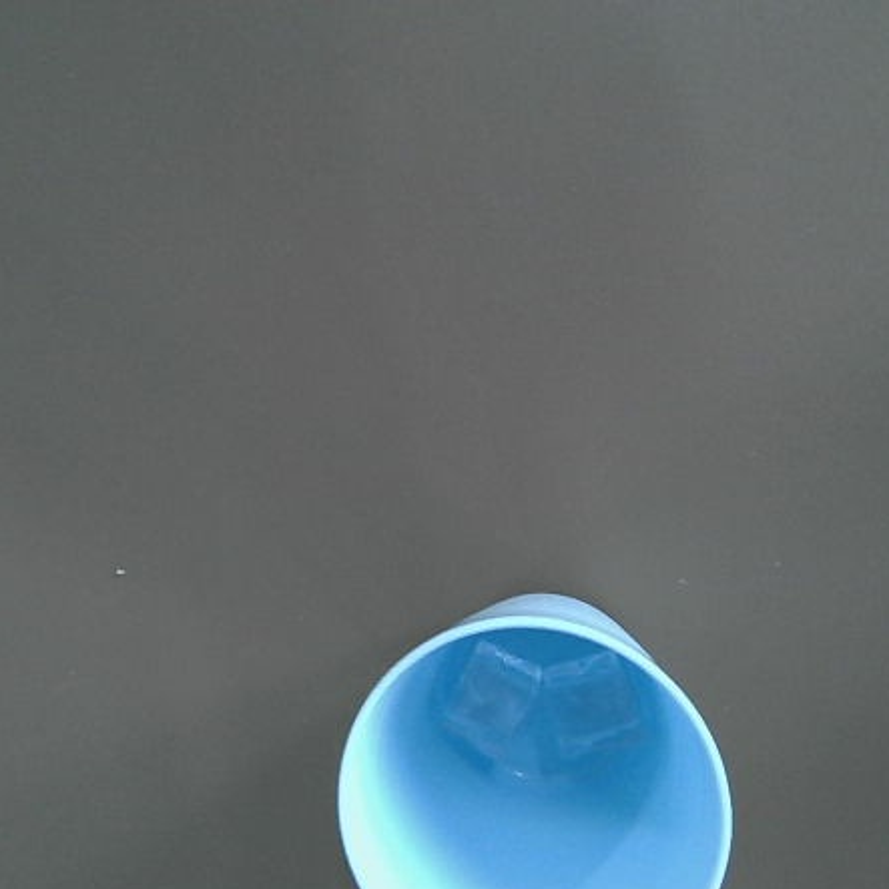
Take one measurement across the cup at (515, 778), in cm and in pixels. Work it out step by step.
Actual span ≈ 7.7 cm
Edge pixels: (340, 778), (727, 778)
Span in pixels = 727 − 340 = 387 px
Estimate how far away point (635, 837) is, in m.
0.221
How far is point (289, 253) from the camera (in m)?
0.269
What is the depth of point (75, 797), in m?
0.291
